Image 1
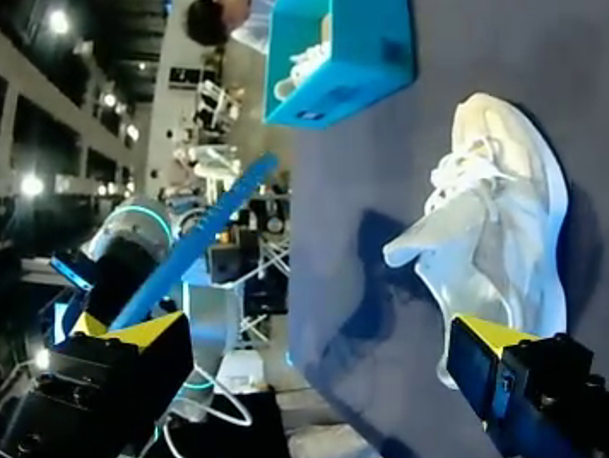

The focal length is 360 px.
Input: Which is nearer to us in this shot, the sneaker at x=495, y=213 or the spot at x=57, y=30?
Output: Between the sneaker at x=495, y=213 and the spot at x=57, y=30, the one more in the foreground is the sneaker at x=495, y=213.
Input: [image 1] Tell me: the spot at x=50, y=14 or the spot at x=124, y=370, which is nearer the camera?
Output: Between the spot at x=50, y=14 and the spot at x=124, y=370, the one more in the foreground is the spot at x=124, y=370.
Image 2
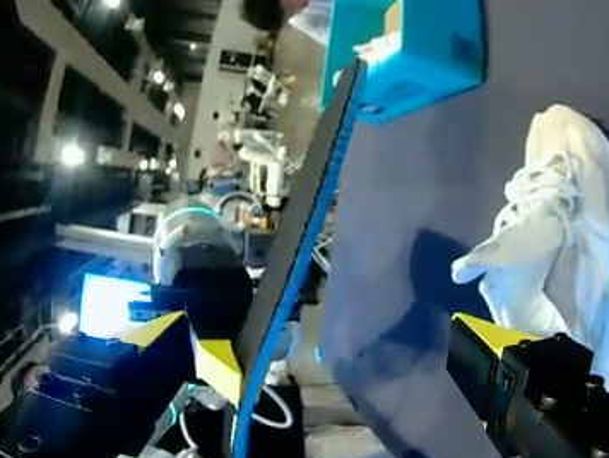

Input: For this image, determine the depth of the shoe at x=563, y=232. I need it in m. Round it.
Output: The distance between the lens and the shoe at x=563, y=232 is 0.2 metres.
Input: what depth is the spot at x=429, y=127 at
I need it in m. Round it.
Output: From the look of it, the spot at x=429, y=127 is 0.6 metres from the camera.
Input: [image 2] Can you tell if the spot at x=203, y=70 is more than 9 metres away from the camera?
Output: no
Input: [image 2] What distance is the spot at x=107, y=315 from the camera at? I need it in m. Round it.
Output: The camera is separated from the spot at x=107, y=315 by 1.7 metres.
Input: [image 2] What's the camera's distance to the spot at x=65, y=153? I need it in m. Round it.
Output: From the lens, the spot at x=65, y=153 is about 5.8 metres away.
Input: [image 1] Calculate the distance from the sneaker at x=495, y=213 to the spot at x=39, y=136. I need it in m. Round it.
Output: The sneaker at x=495, y=213 and the spot at x=39, y=136 are 7.7 metres apart.
